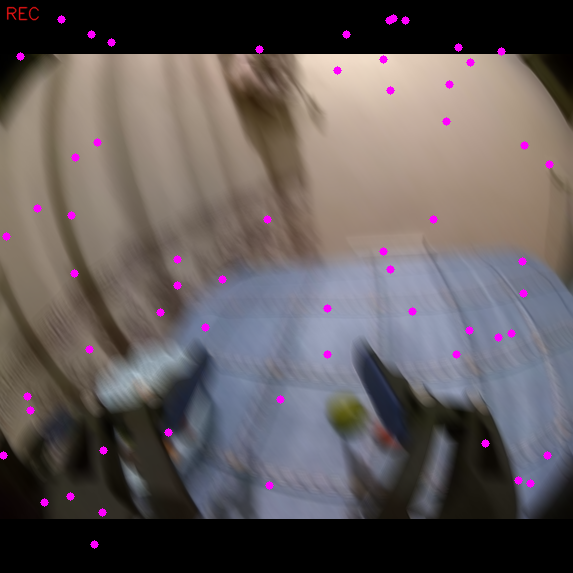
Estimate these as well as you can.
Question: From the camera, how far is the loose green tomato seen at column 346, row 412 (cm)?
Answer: The camera is 17.8 centimetres from the loose green tomato seen at column 346, row 412.

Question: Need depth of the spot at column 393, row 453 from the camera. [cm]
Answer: Depth: 14.6 centimetres.

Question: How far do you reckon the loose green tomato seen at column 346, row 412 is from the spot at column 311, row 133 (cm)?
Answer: About 107.3 centimetres apart.

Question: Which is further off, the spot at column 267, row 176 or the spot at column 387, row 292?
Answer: The spot at column 267, row 176, it's more distant.

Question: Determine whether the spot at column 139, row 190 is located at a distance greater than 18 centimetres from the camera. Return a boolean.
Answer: True

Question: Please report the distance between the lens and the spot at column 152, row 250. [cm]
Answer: Somewhere near 40.7 centimetres.

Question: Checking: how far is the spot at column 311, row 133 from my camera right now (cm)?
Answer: The camera is 83.4 centimetres from the spot at column 311, row 133.

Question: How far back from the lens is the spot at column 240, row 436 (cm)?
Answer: It's roughly 20.1 centimetres from the lens.

